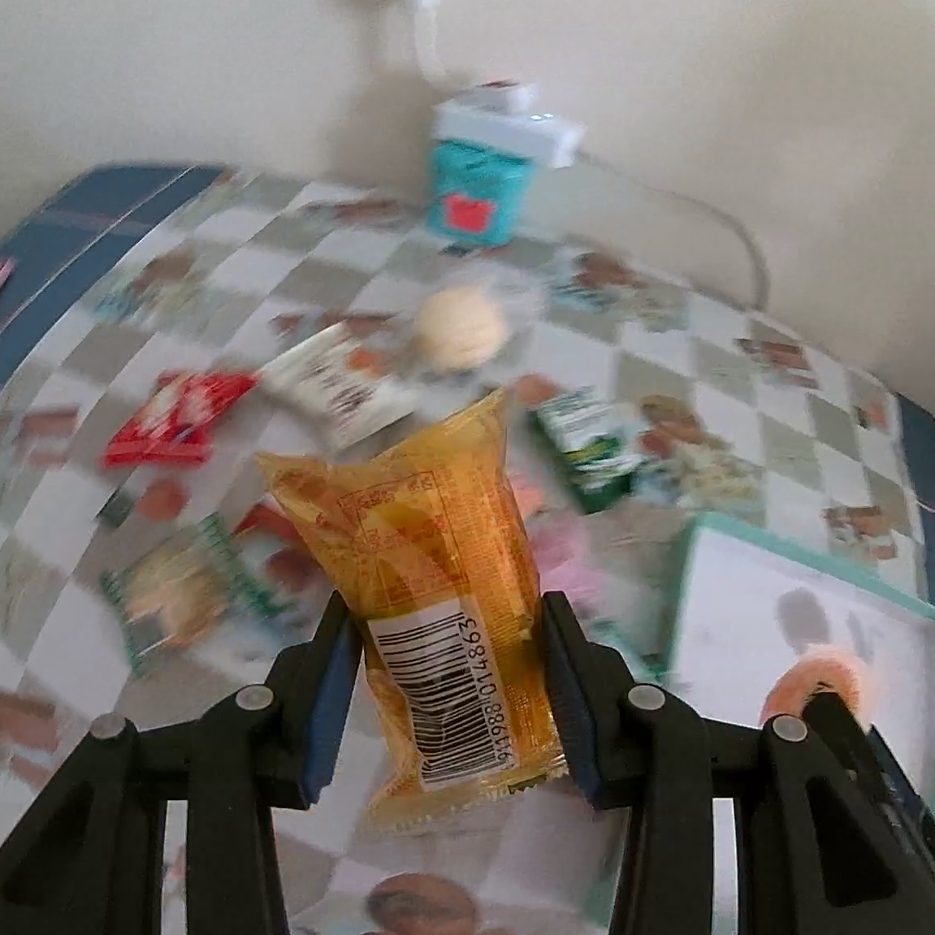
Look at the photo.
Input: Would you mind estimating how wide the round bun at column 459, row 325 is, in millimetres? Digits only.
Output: 63
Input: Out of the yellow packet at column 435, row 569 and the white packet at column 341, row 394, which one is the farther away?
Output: white packet
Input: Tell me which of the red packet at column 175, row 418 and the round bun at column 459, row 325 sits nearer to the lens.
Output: red packet
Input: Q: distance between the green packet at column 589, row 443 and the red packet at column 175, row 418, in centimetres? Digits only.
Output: 23.2
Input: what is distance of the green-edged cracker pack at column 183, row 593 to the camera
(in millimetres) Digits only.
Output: 211
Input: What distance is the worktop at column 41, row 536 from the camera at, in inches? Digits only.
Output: 9.1
